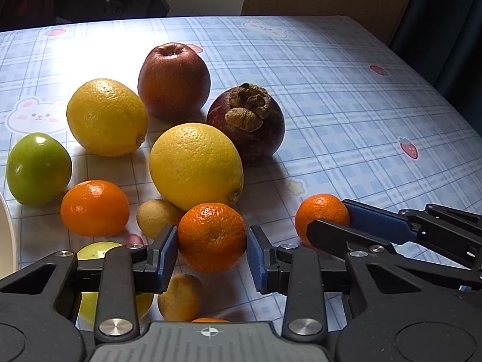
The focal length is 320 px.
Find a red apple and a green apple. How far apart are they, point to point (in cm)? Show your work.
Red apple: pixel (174, 76), depth: about 22.1 cm
Green apple: pixel (38, 164), depth: about 16.6 cm
Offset across the image: about 9.4 cm
Depth offset = 22.1 - 16.6 = 5.5 cm
Distance = sqrt(offset across the image^2 + depth offset^2) = sqrt(9.4^2 + 5.5^2) = 10.9 cm
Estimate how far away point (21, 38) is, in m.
0.31
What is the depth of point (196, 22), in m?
0.38
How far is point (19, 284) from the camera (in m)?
0.07
